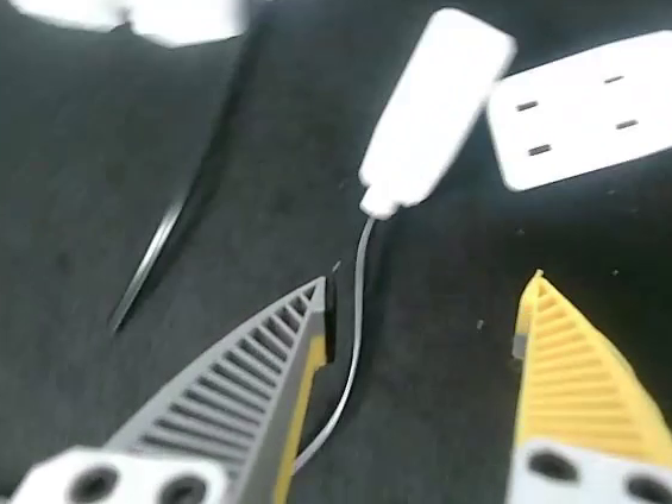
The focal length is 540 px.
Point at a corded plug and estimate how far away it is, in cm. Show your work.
Position in the image: (438, 93)
Edges: (375, 217), (481, 20)
Size in the image = √((481 - 375)² + (217 - 20)²) = 224 px
True size ≈ 6.2 cm
Depth = focal length · true size / size in the image = 540 · 6.2 / 224 = 14.9 cm
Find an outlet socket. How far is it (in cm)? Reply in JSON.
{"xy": [600, 109], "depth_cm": 13.6}
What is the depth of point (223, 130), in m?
0.19
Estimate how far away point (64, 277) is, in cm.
20.3
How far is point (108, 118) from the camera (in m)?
0.20
